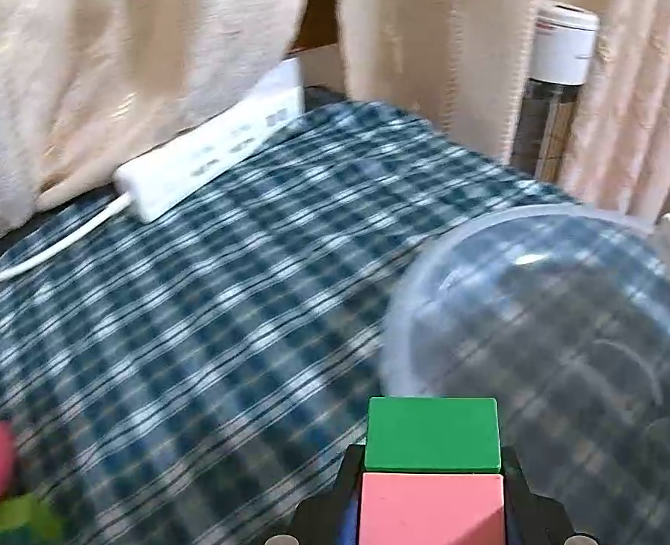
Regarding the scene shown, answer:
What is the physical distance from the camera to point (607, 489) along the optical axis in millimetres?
159

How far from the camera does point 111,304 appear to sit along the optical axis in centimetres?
27.8

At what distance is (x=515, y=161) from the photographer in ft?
1.964

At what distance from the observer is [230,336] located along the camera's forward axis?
0.247 m

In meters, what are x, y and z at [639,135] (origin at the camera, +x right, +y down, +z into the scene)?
(0.748, -0.384, 0.959)

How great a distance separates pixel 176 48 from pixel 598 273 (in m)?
0.335

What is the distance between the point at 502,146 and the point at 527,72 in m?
0.104

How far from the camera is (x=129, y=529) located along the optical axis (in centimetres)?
16.9

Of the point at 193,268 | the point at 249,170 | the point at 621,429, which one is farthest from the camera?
the point at 249,170

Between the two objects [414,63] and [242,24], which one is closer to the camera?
[242,24]

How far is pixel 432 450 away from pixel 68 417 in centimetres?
21.2

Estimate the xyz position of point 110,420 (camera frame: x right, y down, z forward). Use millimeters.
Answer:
(-121, 71, 213)

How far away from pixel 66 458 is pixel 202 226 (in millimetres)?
187

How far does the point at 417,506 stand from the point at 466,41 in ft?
1.607

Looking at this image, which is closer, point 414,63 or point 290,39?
point 290,39

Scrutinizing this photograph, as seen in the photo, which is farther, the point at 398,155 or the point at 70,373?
the point at 398,155

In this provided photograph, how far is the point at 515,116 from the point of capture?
0.498 meters

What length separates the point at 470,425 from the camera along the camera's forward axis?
0.102 metres

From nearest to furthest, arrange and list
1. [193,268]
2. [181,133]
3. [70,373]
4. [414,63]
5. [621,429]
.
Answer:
[621,429]
[70,373]
[193,268]
[181,133]
[414,63]

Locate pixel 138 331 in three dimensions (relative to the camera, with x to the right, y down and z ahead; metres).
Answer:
(-0.119, 0.031, 0.258)

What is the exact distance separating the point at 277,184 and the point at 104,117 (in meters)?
0.179

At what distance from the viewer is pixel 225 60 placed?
1.018 ft

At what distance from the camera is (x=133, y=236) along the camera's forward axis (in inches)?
13.10
